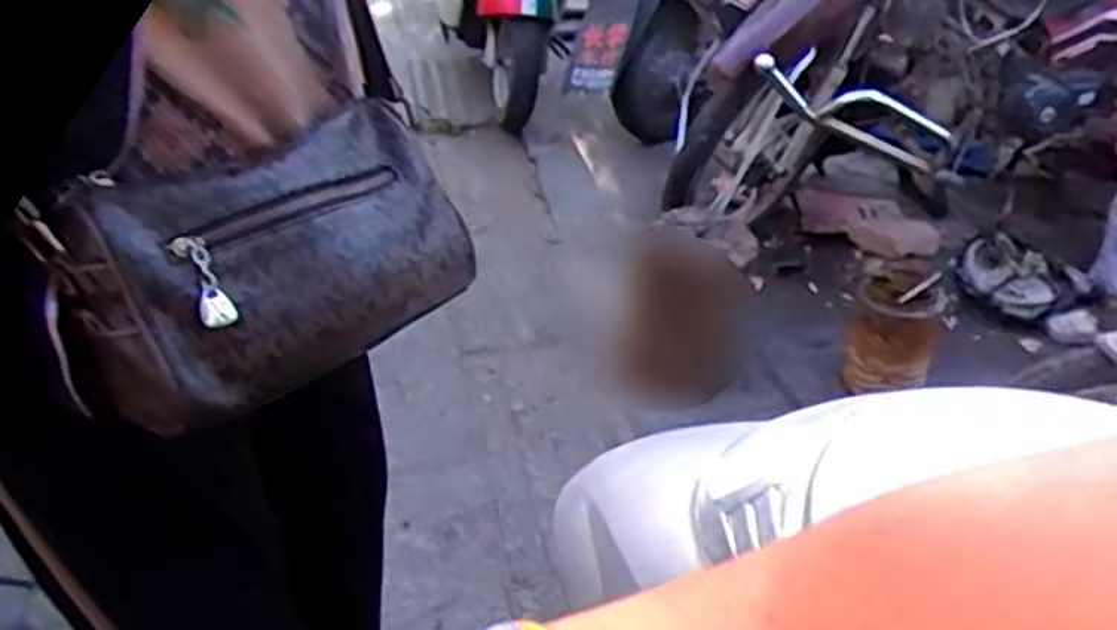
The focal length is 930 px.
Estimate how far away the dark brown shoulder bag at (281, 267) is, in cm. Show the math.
Edge pixels: (61, 334), (460, 216)
Actual size ≈ 24.7 cm
Size in pixels = √((460 − 61)² + (334 − 216)²) = 416 px
Depth = focal length × actual size ÷ size in pixels = 930 × 24.7 ÷ 416 = 55.2 cm
